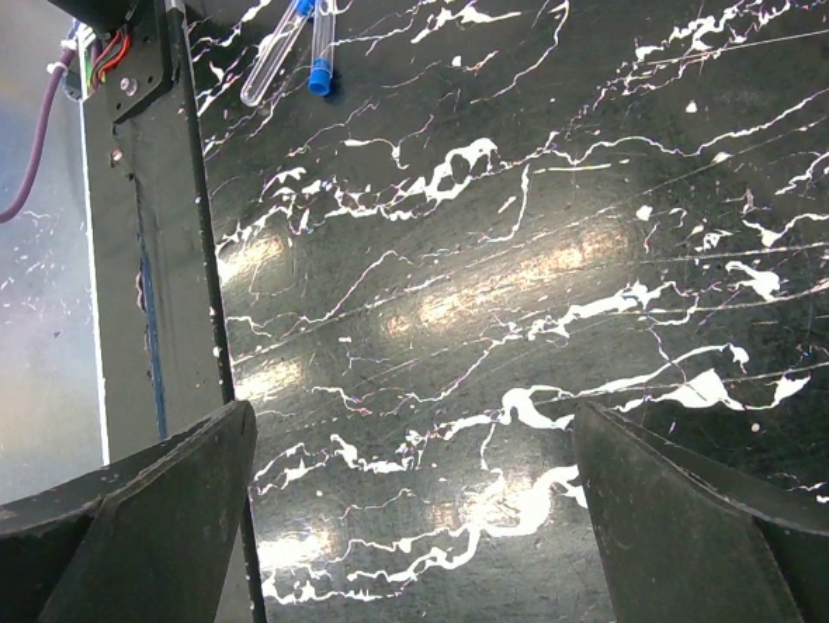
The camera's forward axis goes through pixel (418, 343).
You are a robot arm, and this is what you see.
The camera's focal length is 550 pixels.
**Please determine the vector pointing from the gripper's fingertips to the blue-capped tube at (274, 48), with components in centimeters along the camera axes (x right, y down, z forward).**
-9.6, -21.9, 22.1

